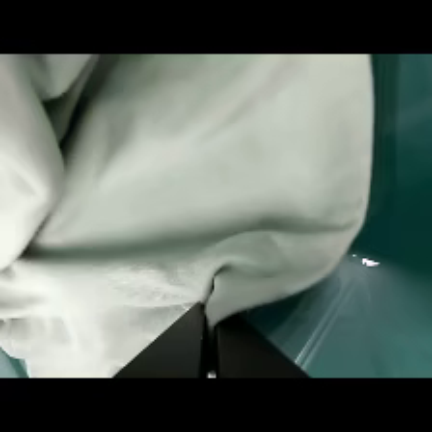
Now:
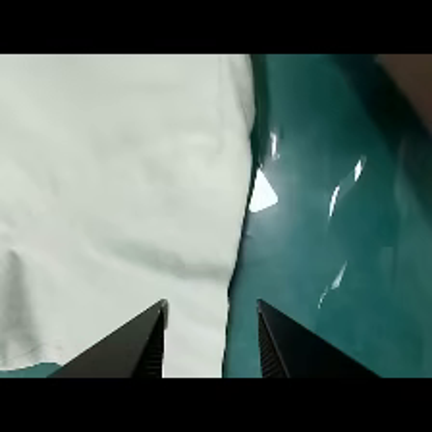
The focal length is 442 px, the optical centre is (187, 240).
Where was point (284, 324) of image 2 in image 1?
on the gripper
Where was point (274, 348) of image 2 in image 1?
on the gripper
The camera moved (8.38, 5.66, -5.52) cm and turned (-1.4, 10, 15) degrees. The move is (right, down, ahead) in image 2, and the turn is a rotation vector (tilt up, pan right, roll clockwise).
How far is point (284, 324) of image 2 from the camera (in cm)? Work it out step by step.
Same point in image 1: it moves with the camera, so can't triangulate
Depth ~ 13.8 cm
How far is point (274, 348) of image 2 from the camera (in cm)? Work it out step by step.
Same point in image 1: it moves with the camera, so can't triangulate
Depth ~ 13.3 cm
